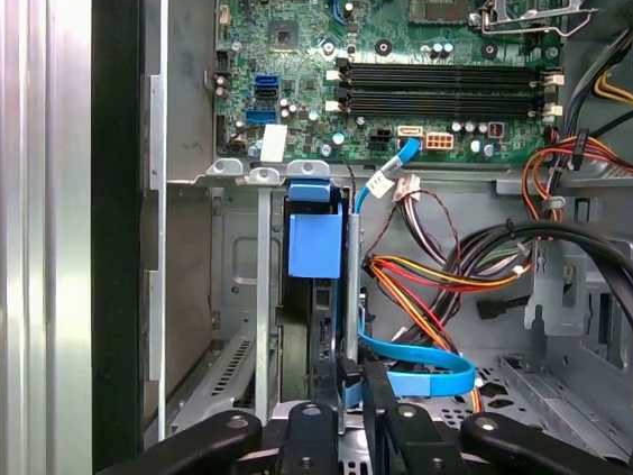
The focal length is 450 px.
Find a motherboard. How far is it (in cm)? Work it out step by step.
Pixel: (356, 45)
Edges: (217, 50), (560, 50)
Apparent span = 560 - 217 = 343 px
Physical span ≈ 24.1 cm
Depth = focal length · physical span / apparent span = 450 · 24.1 / 343 = 31.6 cm
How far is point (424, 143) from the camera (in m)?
0.310
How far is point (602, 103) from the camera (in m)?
0.318
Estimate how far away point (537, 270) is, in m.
0.277
